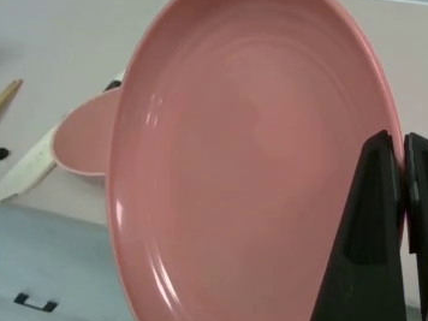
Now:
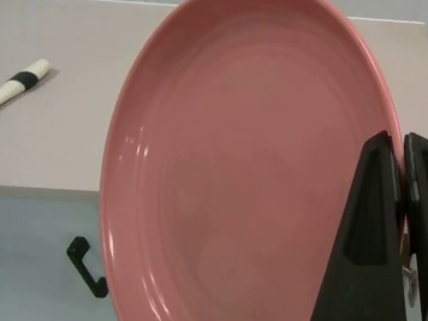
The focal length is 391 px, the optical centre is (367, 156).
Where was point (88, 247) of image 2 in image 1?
hidden
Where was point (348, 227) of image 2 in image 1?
on the gripper
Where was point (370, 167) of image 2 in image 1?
on the gripper
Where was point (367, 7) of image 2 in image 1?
out of view
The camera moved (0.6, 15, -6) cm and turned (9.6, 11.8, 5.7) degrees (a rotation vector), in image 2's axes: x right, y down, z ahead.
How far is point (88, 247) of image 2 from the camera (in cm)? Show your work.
Match in image 1: hidden, so can't triangulate
Estimated depth ≈ 48.7 cm
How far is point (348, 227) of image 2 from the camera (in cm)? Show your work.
Match in image 1: it moves with the camera, so can't triangulate
Estimated depth ≈ 9.0 cm
